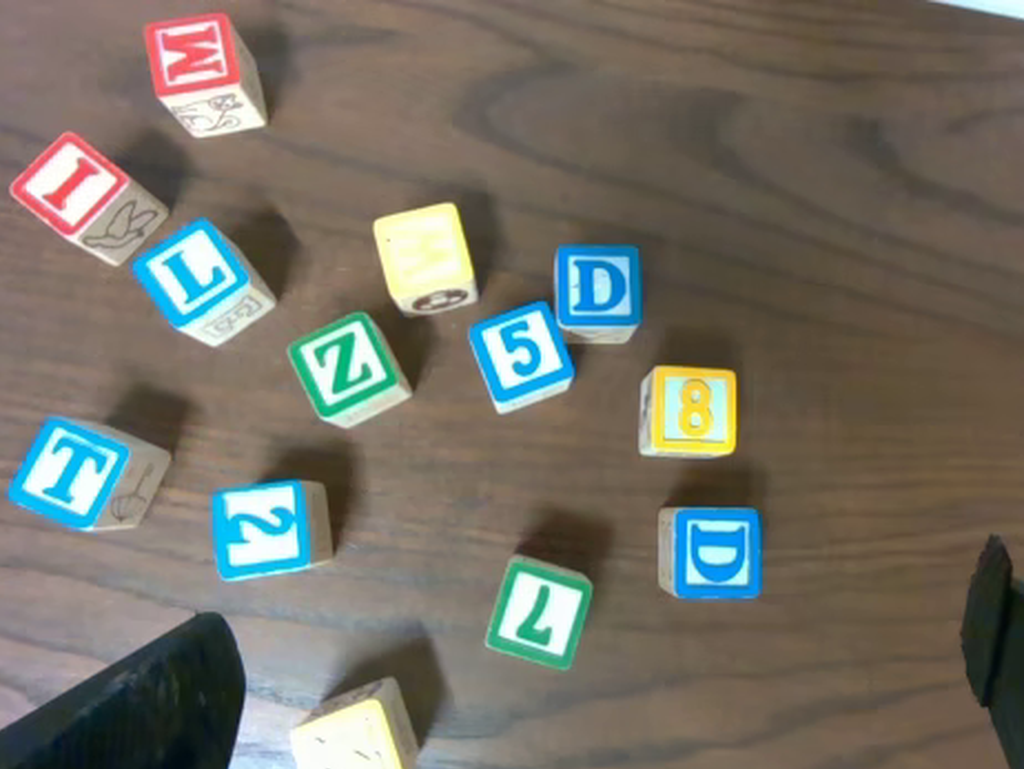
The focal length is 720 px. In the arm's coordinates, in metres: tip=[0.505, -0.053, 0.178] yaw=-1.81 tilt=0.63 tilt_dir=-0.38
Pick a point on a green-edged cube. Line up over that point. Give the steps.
Green-edged cube: pixel (546, 595)
Spot straight below the gripper: (543, 585)
Error right in the image ≈ 0.001 m
Error up in the image ≈ -0.003 m
Image right, in the arm's axes = (cos(yaw), sin(yaw)) = (cos(-1.81), sin(-1.81)) = (-0.237, -0.972)
Image up, in the arm's axes = (-sin(yaw), cos(yaw)) = (0.972, -0.237)
Move = error right × image right + error up × image up = 0.001 × (-0.237, -0.972) + (-0.003) × (0.972, -0.237) = (-0.003, 0.000) m
Goal = tip + move = (0.505, -0.053) + (-0.003, 0.000) = (0.502, -0.053) m
Distance to move = √((-0.003)² + 0.000²) = 0.003 m
Lined up before moving (within 0.02 m)? 0.003 < 0.02, so yes
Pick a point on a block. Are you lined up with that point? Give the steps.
Block: pixel (74, 189)
Spot straight below the gripper: (543, 585)
Error right in the image ≈ -0.167 m
Error up in the image ≈ 0.134 m
Image right, in the arm's axes = (cos(yaw), sin(yaw)) = (cos(-1.81), sin(-1.81)) = (-0.237, -0.972)
Image up, in the arm's axes = (-sin(yaw), cos(yaw)) = (0.972, -0.237)
Move = error right × image right + error up × image up = -0.167 × (-0.237, -0.972) + 0.134 × (0.972, -0.237) = (0.170, 0.131) m
Goal = tip + move = (0.505, -0.053) + (0.170, 0.131) = (0.675, 0.078) m
Distance to move = √(0.170² + 0.131²) = 0.215 m
Lined up (within 0.02 m)? 0.215 ≥ 0.02, so no
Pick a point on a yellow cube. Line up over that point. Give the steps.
Yellow cube: pixel (420, 236)
Spot straight below the gripper: (543, 585)
Error right in the image ≈ -0.046 m
Error up in the image ≈ 0.123 m
Image right, in the arm's axes = (cos(yaw), sin(yaw)) = (cos(-1.81), sin(-1.81)) = (-0.237, -0.972)
Image up, in the arm's axes = (-sin(yaw), cos(yaw)) = (0.972, -0.237)
Move = error right × image right + error up × image up = -0.046 × (-0.237, -0.972) + 0.123 × (0.972, -0.237) = (0.130, 0.016) m
Goal = tip + move = (0.505, -0.053) + (0.130, 0.016) = (0.635, -0.037) m
Distance to move = √(0.130² + 0.016²) = 0.131 m
Lined up before moving (within 0.02 m)? 0.131 ≥ 0.02, so no
